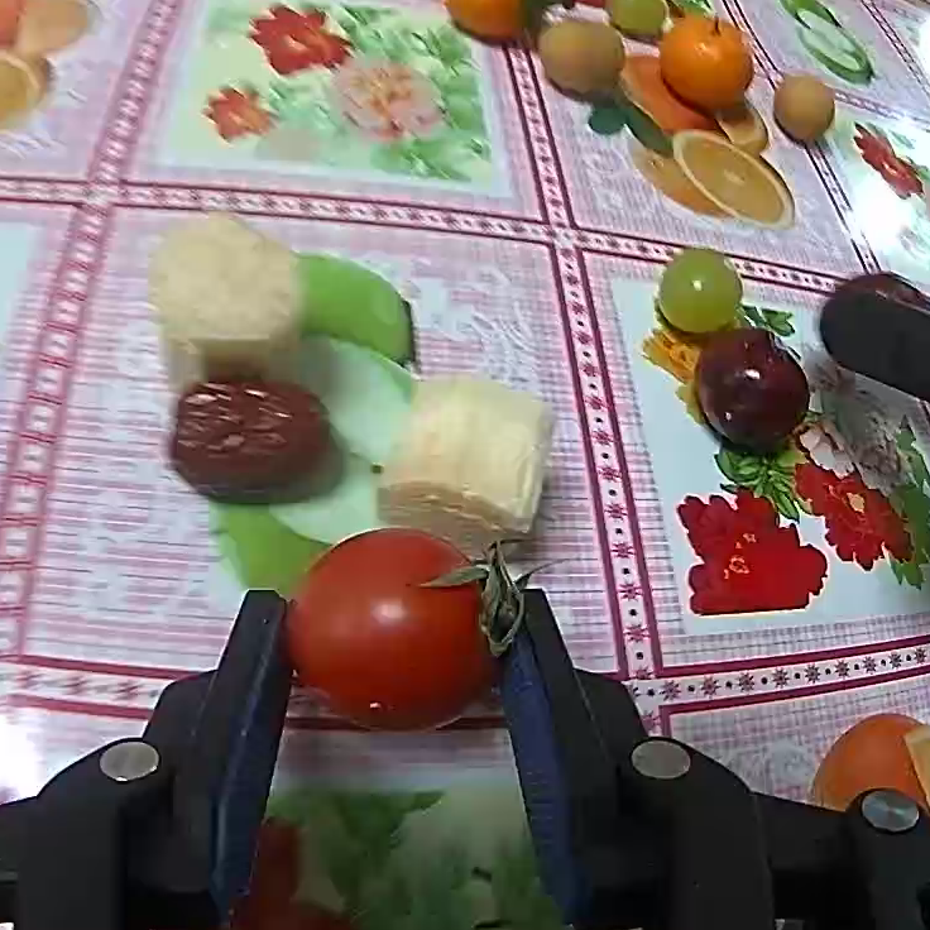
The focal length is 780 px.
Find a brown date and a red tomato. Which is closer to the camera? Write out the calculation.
Brown date: at (249, 436), depth ≈ 14.1 cm
Red tomato: at (388, 645), depth ≈ 10.1 cm
Compare the depths: 10.1 < 14.1
Closer to the camera: red tomato
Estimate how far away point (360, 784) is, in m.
0.126
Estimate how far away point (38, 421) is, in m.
0.152
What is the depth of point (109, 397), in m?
0.158
